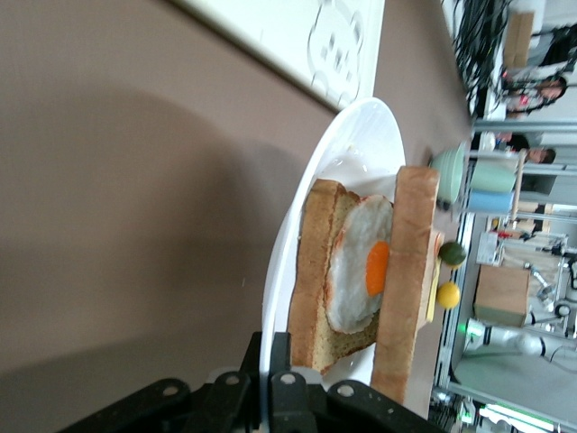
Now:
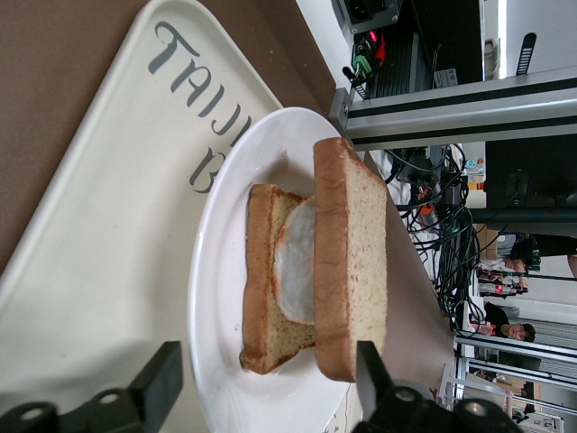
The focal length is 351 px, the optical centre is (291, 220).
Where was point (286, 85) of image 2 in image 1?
out of view
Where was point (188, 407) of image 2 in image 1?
out of view
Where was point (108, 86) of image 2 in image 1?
out of view
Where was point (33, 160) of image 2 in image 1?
out of view
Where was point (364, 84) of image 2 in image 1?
out of view
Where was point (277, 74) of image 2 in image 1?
out of view
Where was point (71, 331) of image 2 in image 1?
out of view
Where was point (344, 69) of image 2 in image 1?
out of view
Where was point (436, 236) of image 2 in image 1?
out of view
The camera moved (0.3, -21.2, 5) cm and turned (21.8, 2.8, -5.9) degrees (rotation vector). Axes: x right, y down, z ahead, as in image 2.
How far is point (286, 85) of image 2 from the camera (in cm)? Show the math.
Match in image 1: out of view, so can't triangulate
Depth ≈ 26.5 cm
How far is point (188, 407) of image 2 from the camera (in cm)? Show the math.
Match in image 1: out of view, so can't triangulate
Depth ≈ 18.3 cm
